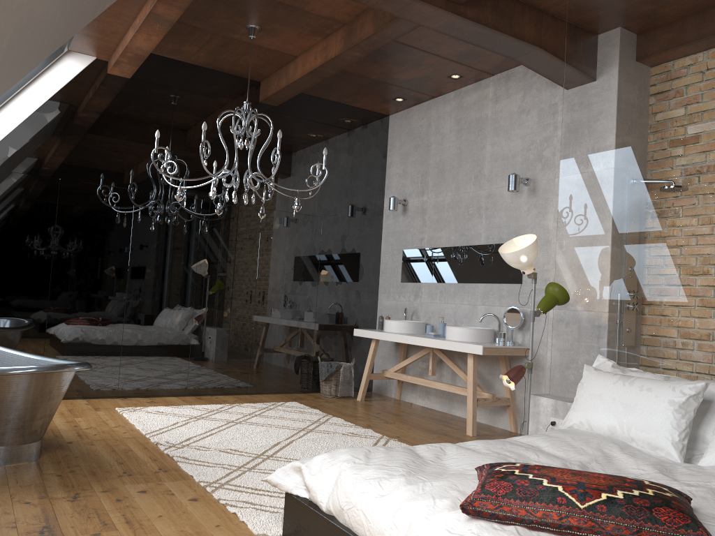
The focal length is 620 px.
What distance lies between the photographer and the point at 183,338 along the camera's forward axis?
20.4ft

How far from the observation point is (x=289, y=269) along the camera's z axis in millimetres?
6846

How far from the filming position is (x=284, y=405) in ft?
19.7

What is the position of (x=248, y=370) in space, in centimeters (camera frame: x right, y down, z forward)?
(-116, 109, 657)

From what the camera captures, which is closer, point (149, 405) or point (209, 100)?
point (149, 405)

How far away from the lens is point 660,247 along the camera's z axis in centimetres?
379

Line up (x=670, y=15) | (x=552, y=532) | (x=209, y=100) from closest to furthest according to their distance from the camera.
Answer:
(x=552, y=532)
(x=670, y=15)
(x=209, y=100)

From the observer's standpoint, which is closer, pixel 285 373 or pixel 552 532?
pixel 552 532

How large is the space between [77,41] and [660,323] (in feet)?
16.9

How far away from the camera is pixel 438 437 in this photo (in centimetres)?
503

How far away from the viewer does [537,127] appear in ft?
18.2

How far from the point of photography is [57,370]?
3422mm

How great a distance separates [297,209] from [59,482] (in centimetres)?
270

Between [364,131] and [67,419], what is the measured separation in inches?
176

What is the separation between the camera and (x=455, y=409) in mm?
6146

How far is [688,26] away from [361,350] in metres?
4.75

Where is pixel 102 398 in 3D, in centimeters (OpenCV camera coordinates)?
(-238, 123, 580)

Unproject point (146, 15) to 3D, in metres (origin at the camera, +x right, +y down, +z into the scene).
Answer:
(-1.56, -1.87, 4.58)

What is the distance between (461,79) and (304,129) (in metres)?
1.83

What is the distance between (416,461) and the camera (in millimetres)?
2643

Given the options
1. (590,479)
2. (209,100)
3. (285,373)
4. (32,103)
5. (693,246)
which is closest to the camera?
(590,479)

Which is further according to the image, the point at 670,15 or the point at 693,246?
the point at 670,15

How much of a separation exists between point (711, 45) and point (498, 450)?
268 cm
